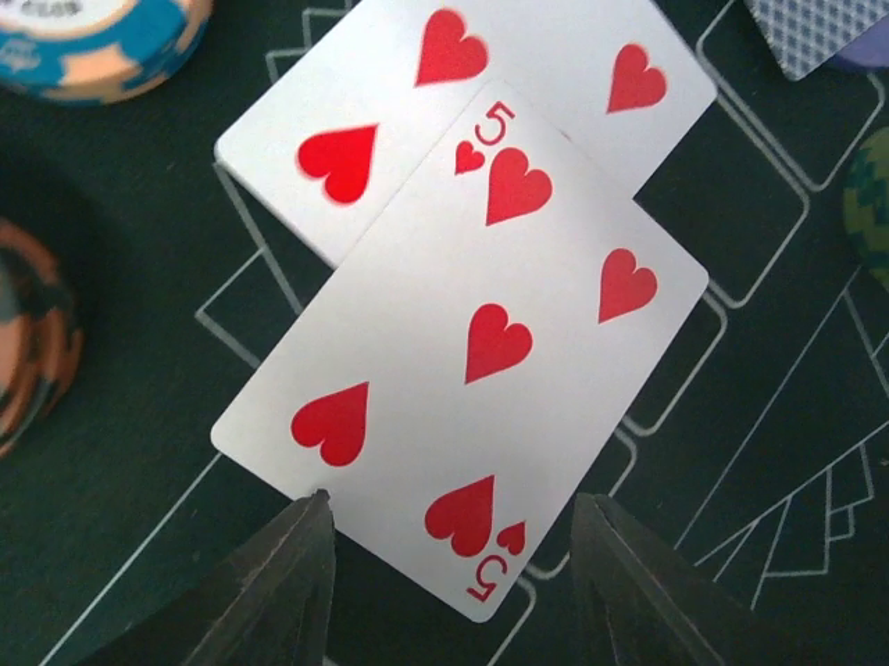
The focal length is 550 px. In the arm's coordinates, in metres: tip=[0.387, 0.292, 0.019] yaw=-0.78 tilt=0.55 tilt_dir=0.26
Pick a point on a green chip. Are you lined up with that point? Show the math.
Green chip: pixel (866, 194)
Where the gripper would land: (445, 513)
Gap right in the picture ≈ 0.095 m
Gap up in the picture ≈ 0.065 m
Picture right, in the arm's axes = (cos(yaw), sin(yaw)) = (cos(-0.78), sin(-0.78)) = (0.711, -0.703)
Picture up, in the arm's axes = (-sin(yaw), cos(yaw)) = (0.703, 0.711)
Move = gap right × picture right + gap up × picture up = 0.095 × (0.711, -0.703) + 0.065 × (0.703, 0.711) = (0.113, -0.021) m
Goal = tip + move = (0.387, 0.292) + (0.113, -0.021) = (0.500, 0.271) m
Length of the move = √(0.113² + (-0.021)²) = 0.115 m
Lined up (within 0.02 m)? 0.115 ≥ 0.02, so no
